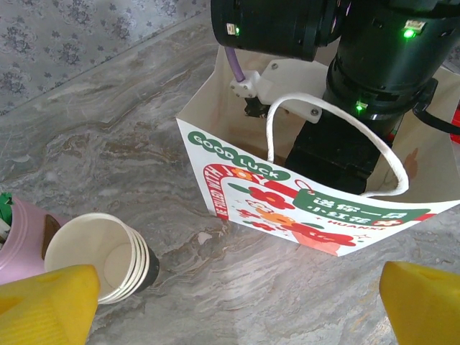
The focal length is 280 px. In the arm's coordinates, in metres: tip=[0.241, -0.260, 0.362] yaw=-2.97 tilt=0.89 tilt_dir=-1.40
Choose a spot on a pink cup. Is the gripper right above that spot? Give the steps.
Pink cup: pixel (21, 261)
Spot straight below the gripper: (238, 300)
Error right in the picture ≈ -0.242 m
Error up in the picture ≈ 0.037 m
Picture right, in the arm's axes = (cos(yaw), sin(yaw)) = (cos(-2.97), sin(-2.97)) = (-0.985, -0.171)
Picture up, in the arm's axes = (-sin(yaw), cos(yaw)) = (0.171, -0.985)
Move = error right * picture right + error up * picture up = -0.242 * (-0.985, -0.171) + 0.037 * (0.171, -0.985) = (0.245, 0.005) m
New position = tip + move = (0.241, -0.260) + (0.245, 0.005) = (0.486, -0.255) m
Length of the move = sqrt(0.245^2 + 0.005^2) = 0.245 m
Lined up (within 0.02 m)? 0.245 >= 0.02, so no
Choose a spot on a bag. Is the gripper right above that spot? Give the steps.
Bag: pixel (248, 190)
Spot straight below the gripper: (238, 300)
Error right in the picture ≈ 0.011 m
Error up in the picture ≈ 0.097 m
Picture right, in the arm's axes = (cos(yaw), sin(yaw)) = (cos(-2.97), sin(-2.97)) = (-0.985, -0.171)
Picture up, in the arm's axes = (-sin(yaw), cos(yaw)) = (0.171, -0.985)
Move = error right * picture right + error up * picture up = 0.011 * (-0.985, -0.171) + 0.097 * (0.171, -0.985) = (0.006, -0.097) m
New position = tip + move = (0.241, -0.260) + (0.006, -0.097) = (0.247, -0.357) m
Length of the move = sqrt(0.006^2 + (-0.097)^2) = 0.097 m
Lined up (within 0.02 m)? 0.097 >= 0.02, so no
